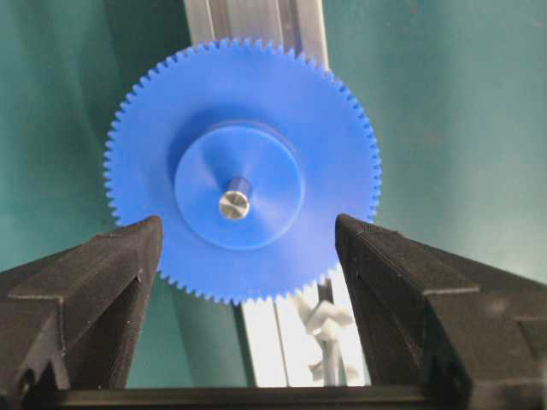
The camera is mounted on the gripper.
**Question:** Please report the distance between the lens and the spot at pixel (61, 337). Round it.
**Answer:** around 10 centimeters

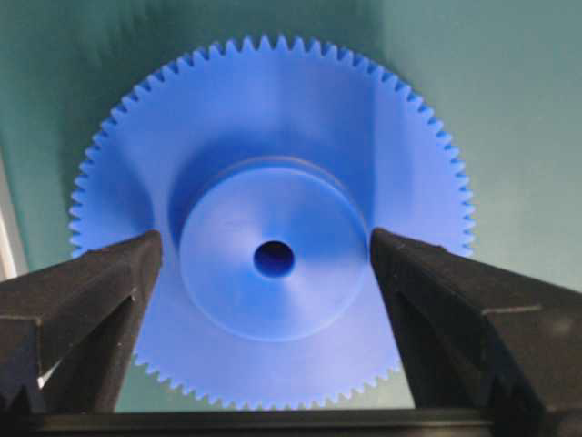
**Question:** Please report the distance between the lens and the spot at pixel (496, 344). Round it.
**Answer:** around 9 centimeters

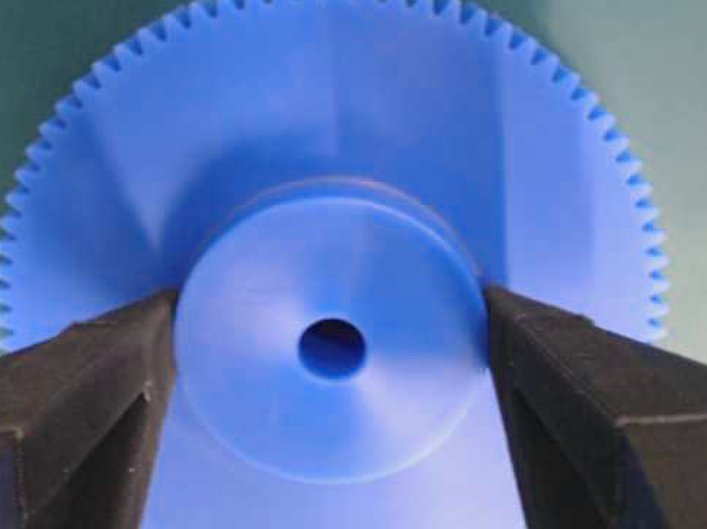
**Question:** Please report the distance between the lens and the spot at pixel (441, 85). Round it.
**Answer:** around 16 centimeters

